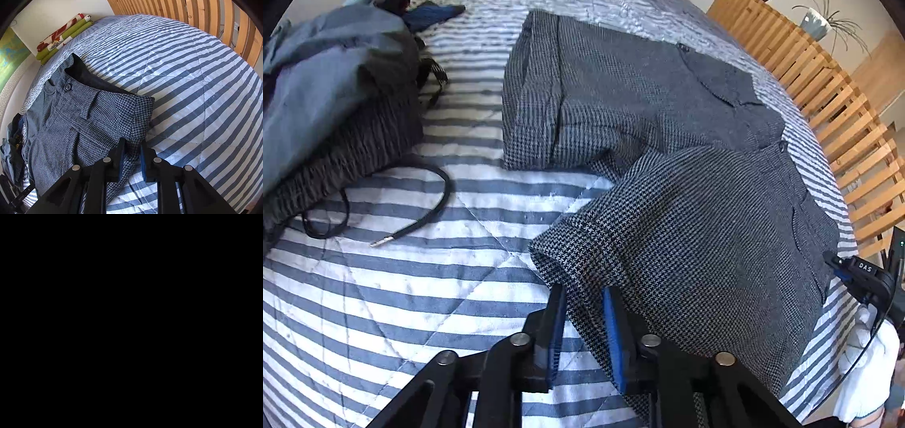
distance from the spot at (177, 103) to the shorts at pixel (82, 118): 15.0 centimeters
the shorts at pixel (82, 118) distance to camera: 15.7 centimeters
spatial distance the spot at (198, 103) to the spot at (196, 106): 0.6 centimeters
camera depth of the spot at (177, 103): 12.6 centimeters
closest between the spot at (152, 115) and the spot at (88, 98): the spot at (152, 115)
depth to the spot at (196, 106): 11.5 centimeters
